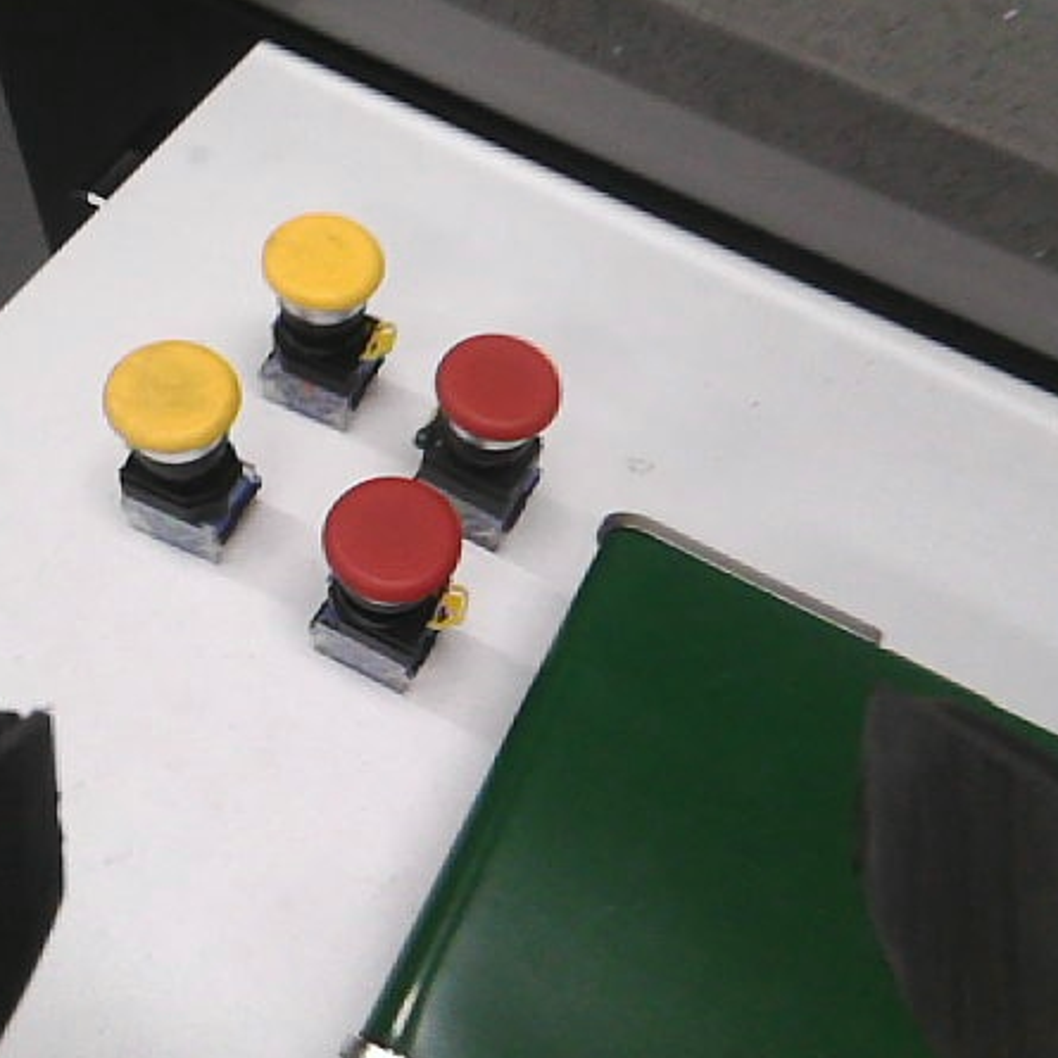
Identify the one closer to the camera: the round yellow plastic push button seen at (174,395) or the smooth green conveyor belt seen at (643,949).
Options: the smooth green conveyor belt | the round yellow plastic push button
the smooth green conveyor belt
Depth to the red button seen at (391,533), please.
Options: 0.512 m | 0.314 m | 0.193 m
0.314 m
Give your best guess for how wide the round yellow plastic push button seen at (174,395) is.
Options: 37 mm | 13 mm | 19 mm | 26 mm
37 mm
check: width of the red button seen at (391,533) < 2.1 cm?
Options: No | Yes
No
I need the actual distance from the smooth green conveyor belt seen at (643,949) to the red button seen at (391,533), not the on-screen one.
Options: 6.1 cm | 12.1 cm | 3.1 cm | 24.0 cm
12.1 cm
